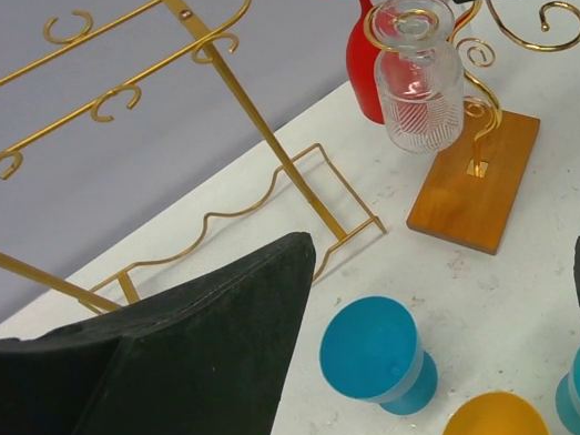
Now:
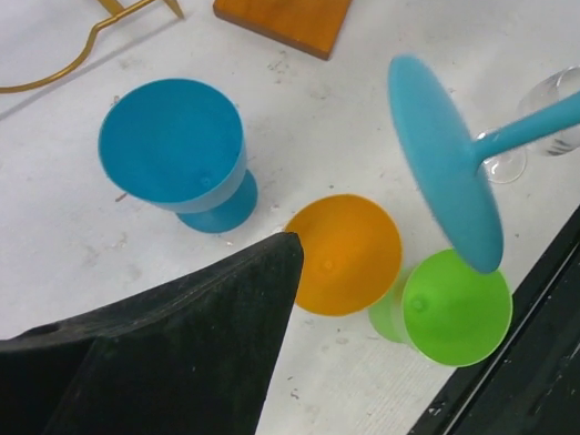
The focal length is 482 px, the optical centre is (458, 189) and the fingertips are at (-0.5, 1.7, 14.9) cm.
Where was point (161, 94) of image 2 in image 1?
[362, 309]
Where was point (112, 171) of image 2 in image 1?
[329, 374]
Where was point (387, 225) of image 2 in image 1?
[537, 423]
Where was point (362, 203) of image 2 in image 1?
[513, 400]
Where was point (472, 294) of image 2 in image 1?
out of view
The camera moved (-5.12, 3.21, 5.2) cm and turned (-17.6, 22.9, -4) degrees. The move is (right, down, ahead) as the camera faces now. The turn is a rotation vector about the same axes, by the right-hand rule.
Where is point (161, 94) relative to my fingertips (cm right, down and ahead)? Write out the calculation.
Match in image 1: (362, 309)
Lens distortion: small
Corrected for the turn = (362, 309) rotated by (17.6, -22.9, 4) degrees = (132, 149)
Parallax in y = 149 - 94 = 55 px
Pixels from centre = 149 - 189 = -40 px
Depth = (focal length × move down - pixels from centre × move ahead) / parallax = (482 × 3.21 - (-40) × 5.2) / 55 = (1547.22 - (-208)) / 55 = 1755.22 / 55 = 31.9 cm
Right of the camera ≈ -19.9 cm
Down from the camera ≈ -6.3 cm
From the fingertips = (right, down, depth) - fingertips = (-19.9, -6.3, 31.9) - (-0.5, 1.7, 14.9) = (-19.4, -8.0, 17.0) cm
Between the fingers? no
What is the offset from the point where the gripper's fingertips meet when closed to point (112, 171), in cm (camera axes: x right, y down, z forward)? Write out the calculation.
Match in image 1: (329, 374)
Lens distortion: small
Corrected for the turn = (329, 374) rotated by (17.6, -22.9, 4) degrees = (92, 220)
Parallax in y = 220 - 171 = 49 px
Pixels from centre = 220 - 189 = 31 px
Depth = (focal length × move down - pixels from centre × move ahead) / parallax = (482 × 3.21 - 31 × 5.2) / 49 = (1547.22 - 161.2) / 49 = 1386.02 / 49 = 28.3 cm
Right of the camera ≈ -20.6 cm
Down from the camera ≈ -1.1 cm
From the fingertips = (right, down, depth) - fingertips = (-20.6, -1.1, 28.3) - (-0.5, 1.7, 14.9) = (-20.1, -2.8, 13.4) cm
Between the fingers? no
